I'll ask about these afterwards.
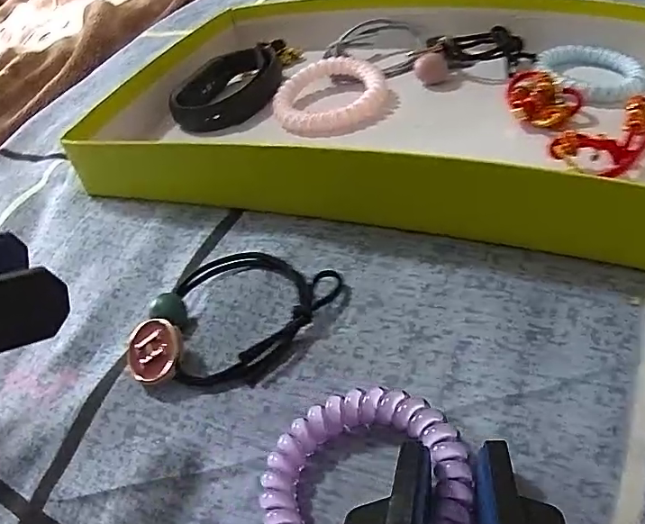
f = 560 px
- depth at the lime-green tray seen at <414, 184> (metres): 0.165
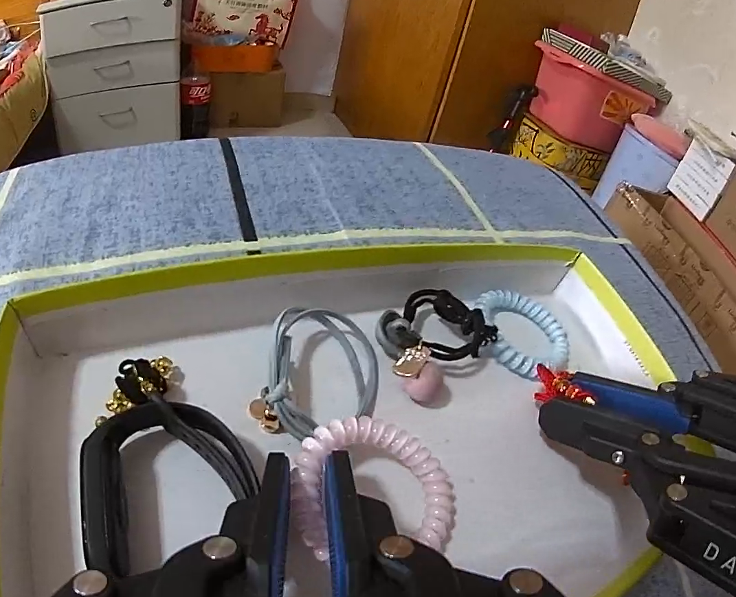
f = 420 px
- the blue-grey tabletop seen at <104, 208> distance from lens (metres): 0.199
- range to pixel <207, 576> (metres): 0.060
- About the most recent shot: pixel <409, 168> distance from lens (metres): 0.295
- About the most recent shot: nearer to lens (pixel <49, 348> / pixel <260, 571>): pixel <260, 571>
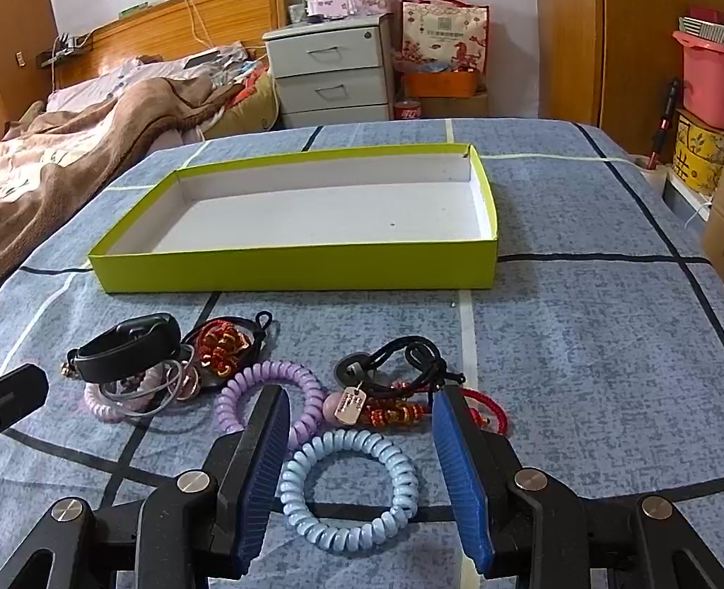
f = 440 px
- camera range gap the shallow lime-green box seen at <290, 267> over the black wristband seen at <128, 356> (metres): 0.055
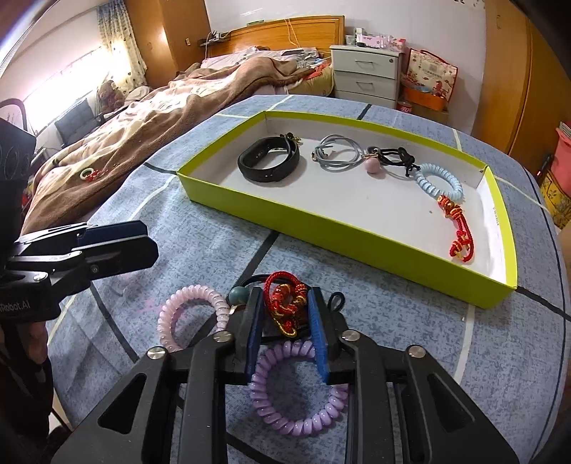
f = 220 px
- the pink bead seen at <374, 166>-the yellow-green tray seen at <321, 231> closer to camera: yellow-green tray
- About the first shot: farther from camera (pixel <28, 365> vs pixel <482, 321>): pixel <28, 365>
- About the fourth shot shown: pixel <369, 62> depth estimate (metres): 0.840
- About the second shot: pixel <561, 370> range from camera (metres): 0.187
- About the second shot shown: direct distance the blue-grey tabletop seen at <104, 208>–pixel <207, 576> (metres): 0.210
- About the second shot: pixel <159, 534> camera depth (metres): 0.100
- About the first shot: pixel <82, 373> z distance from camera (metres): 0.178
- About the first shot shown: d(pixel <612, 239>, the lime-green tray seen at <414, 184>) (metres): 0.061
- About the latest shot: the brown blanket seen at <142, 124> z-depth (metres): 0.577
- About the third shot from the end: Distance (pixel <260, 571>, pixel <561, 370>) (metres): 0.167
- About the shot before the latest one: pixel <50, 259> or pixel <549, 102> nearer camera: pixel <50, 259>
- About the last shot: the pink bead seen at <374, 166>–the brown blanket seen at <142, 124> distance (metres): 0.780
